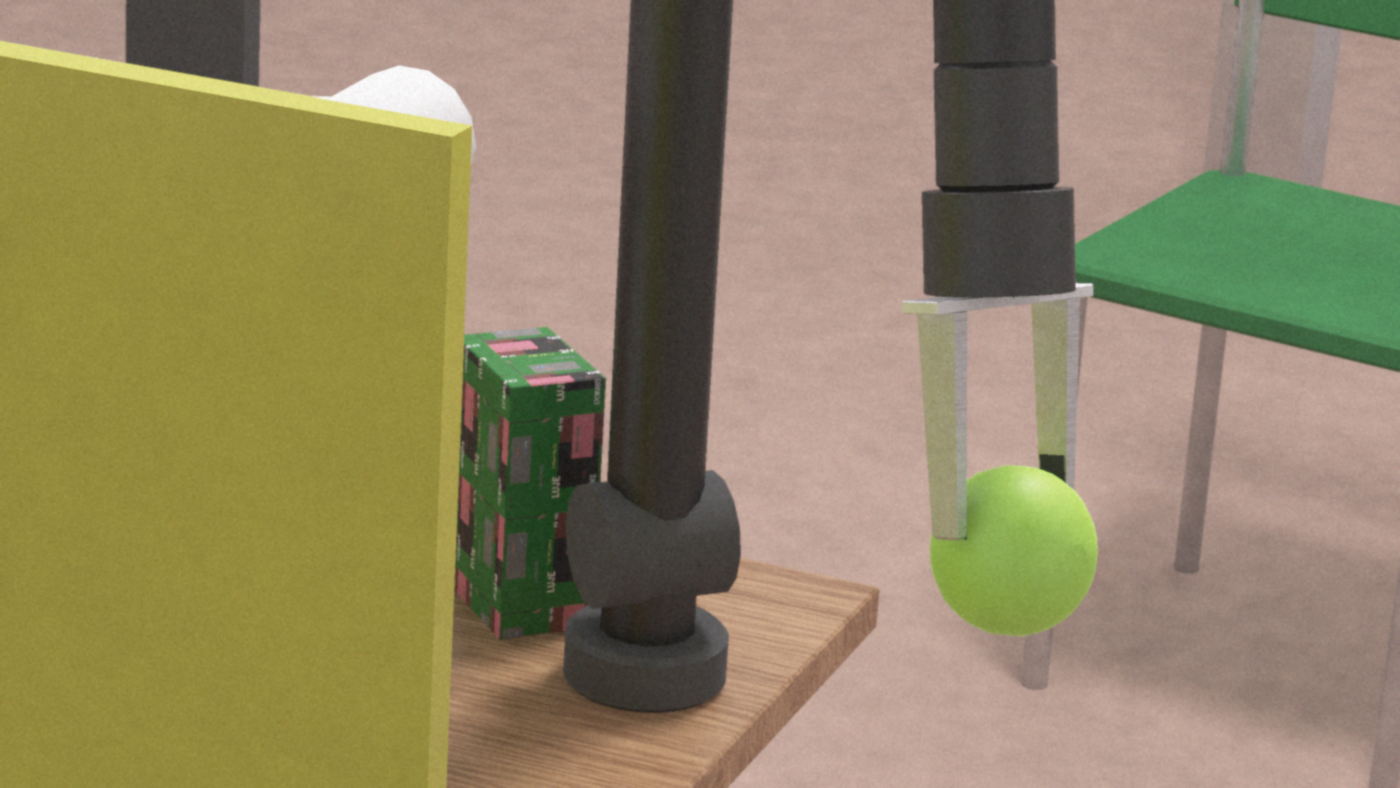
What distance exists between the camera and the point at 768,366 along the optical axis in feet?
15.009

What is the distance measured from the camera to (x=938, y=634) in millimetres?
3843

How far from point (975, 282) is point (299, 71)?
410.0 centimetres

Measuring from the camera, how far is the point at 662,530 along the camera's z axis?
2093 mm

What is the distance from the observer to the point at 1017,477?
5.603ft

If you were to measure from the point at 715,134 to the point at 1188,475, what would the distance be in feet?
6.739

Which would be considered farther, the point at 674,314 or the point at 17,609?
the point at 674,314

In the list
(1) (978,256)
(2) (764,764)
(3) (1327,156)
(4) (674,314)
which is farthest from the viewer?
(3) (1327,156)

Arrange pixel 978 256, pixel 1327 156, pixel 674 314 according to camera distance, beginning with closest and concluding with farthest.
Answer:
pixel 978 256 < pixel 674 314 < pixel 1327 156

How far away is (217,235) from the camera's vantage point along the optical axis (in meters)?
1.606

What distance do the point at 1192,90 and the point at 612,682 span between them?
393.4 centimetres

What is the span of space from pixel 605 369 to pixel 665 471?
2447 millimetres

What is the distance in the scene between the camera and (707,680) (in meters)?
2.127

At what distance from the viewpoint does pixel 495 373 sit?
2.164 metres

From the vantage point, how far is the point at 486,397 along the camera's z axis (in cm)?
218.1

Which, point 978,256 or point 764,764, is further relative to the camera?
point 764,764

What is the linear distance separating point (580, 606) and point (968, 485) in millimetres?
547

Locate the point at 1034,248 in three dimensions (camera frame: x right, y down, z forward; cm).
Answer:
(15.4, -6.7, 168.4)

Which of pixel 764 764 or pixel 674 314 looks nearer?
pixel 674 314

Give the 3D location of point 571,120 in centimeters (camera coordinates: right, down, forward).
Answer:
(-19.5, -41.4, 553.0)

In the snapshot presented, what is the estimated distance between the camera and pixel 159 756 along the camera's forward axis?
5.604 feet

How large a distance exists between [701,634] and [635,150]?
30.1 cm

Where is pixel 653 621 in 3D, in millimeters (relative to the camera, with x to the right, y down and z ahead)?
(-27, 132, 2118)
